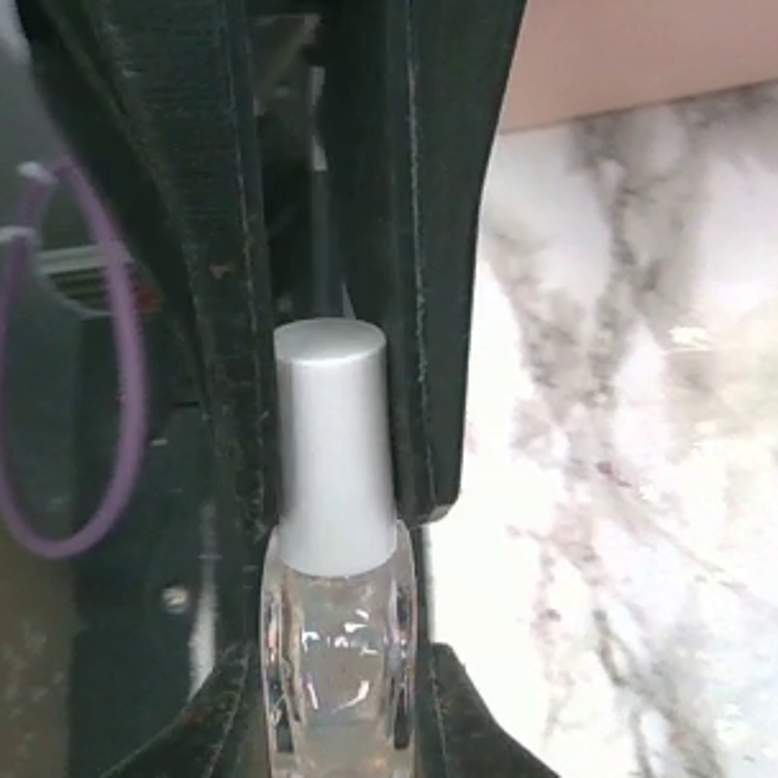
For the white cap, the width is 1.3 centimetres.
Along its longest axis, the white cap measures 3.2 centimetres.
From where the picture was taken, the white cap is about 12.6 centimetres away.
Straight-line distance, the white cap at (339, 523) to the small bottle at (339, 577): 0.8 centimetres.
